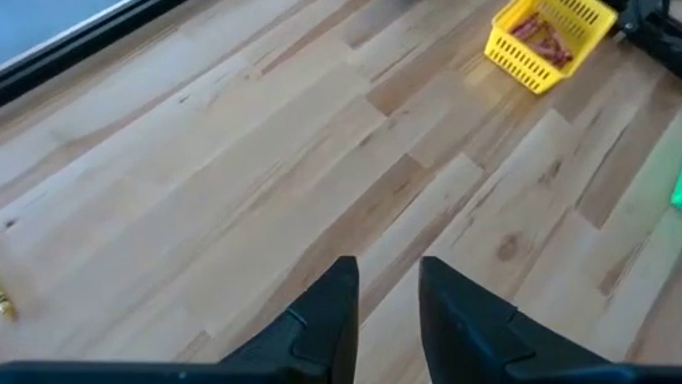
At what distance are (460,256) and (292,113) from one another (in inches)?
9.40

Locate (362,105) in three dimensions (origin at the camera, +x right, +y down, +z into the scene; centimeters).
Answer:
(2.5, -10.0, 50.8)

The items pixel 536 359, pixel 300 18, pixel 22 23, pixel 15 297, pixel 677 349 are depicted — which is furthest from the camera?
pixel 22 23

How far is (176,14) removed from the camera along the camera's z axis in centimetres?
52.1

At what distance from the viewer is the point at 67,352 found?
363 mm

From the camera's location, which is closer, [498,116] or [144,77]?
[144,77]

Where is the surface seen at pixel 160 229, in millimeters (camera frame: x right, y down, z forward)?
(-171, 36, 417)

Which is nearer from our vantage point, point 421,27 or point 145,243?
point 145,243

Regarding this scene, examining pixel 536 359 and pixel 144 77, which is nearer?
pixel 536 359

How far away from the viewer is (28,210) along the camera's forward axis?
1.332 ft

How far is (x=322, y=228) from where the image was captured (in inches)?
17.31

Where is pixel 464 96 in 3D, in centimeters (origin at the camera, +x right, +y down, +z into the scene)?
(15.3, -11.7, 53.6)

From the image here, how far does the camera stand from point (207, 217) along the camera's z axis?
0.428m

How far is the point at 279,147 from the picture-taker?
1.543 ft

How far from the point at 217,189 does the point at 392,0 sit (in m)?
0.347

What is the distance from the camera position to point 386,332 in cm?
40.7

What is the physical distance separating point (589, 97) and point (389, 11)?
28.7 cm

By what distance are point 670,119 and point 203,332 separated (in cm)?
63.6

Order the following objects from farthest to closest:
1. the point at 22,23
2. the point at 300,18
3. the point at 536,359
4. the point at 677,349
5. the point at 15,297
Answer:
the point at 22,23 > the point at 300,18 > the point at 677,349 > the point at 15,297 > the point at 536,359

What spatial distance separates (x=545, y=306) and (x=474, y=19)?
1.264ft

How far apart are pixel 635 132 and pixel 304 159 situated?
43.2 centimetres

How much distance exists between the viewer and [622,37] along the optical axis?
2.038ft

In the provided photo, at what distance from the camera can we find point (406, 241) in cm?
44.7
